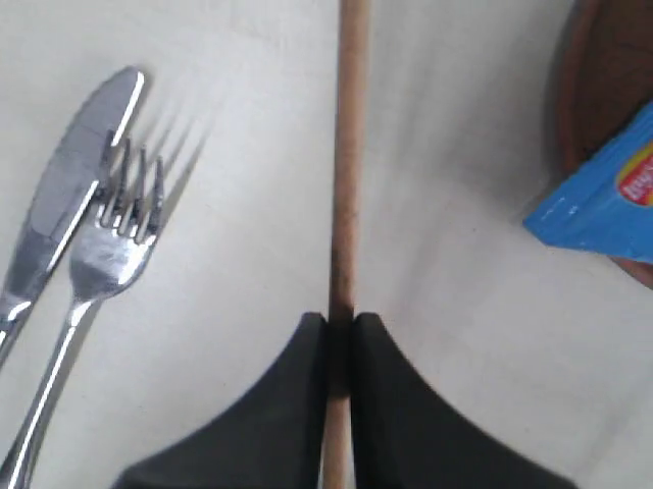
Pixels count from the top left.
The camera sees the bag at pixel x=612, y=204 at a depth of 14 centimeters.
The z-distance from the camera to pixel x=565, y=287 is 18 centimeters.
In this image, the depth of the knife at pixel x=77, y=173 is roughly 17 centimeters.
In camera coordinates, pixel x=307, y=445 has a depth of 7 centimeters.
